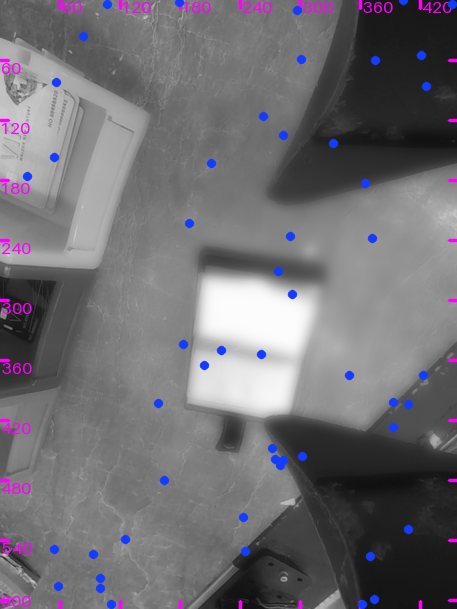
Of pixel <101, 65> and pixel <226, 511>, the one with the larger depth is pixel <226, 511>.
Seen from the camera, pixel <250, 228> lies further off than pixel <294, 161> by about 7.3 inches.
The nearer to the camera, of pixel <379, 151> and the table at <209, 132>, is pixel <379, 151>.
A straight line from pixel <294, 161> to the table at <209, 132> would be 7.4 inches long.
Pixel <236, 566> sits 17.2 inches from the camera.
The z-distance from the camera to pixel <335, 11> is 9.4 inches.
